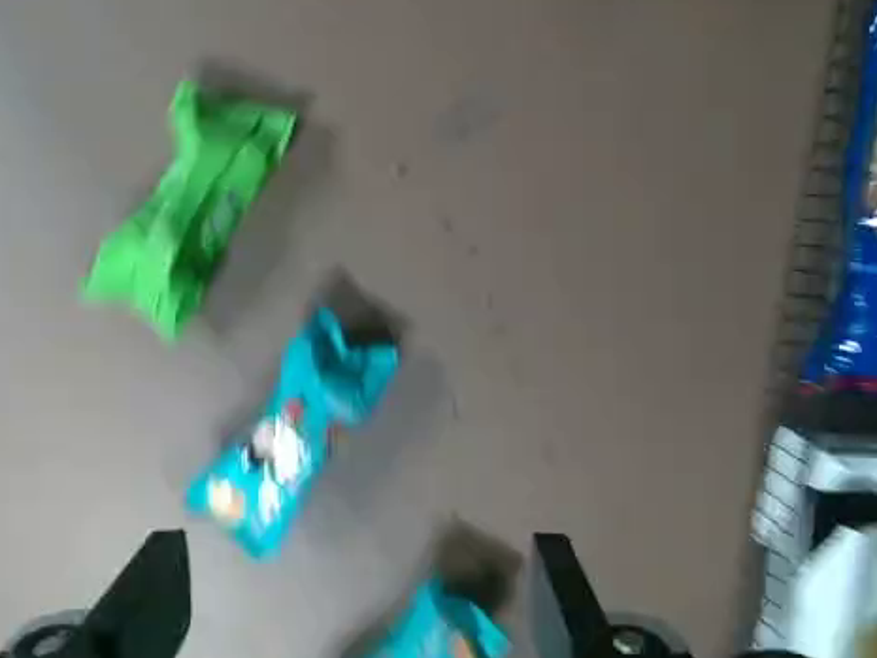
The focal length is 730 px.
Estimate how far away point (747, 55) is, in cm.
36.7
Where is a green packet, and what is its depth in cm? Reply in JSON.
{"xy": [157, 264], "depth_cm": 35.4}
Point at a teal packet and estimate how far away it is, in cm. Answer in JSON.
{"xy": [446, 640], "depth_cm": 37.8}
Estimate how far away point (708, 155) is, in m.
0.374
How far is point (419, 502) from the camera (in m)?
0.405
